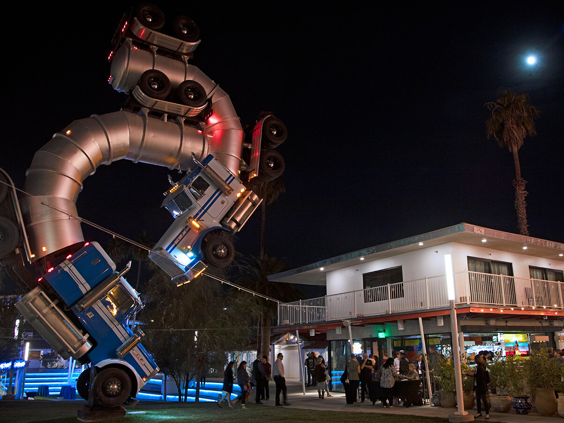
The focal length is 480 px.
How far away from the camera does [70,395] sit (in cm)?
2302

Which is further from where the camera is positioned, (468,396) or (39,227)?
(468,396)

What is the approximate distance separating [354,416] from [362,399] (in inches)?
169

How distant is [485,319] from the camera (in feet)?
63.1

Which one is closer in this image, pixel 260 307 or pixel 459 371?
pixel 459 371

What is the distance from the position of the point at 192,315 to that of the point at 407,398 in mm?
10538

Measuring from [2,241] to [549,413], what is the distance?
39.2 ft

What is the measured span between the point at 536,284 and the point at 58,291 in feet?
59.6

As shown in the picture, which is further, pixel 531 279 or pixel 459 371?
pixel 531 279

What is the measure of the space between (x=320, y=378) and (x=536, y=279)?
8928 mm

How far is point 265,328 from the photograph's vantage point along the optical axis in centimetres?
3192

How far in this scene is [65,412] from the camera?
1238 cm

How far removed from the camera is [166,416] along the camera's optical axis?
11459mm

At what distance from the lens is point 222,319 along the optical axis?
21.6 metres

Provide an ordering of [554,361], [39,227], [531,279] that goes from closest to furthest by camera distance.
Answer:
[39,227] < [554,361] < [531,279]

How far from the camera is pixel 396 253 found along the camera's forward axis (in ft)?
65.5

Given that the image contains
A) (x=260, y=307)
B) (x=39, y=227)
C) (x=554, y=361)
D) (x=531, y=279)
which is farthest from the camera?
(x=260, y=307)

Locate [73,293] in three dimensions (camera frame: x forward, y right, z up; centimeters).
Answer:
(920, -391, -154)

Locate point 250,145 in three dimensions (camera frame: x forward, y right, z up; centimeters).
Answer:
(1110, -72, 152)

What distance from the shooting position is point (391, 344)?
20654 millimetres

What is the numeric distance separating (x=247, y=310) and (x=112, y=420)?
1384cm

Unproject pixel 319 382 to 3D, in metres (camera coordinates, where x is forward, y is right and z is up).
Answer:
(17.07, 1.35, -6.09)

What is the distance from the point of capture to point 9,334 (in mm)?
20102
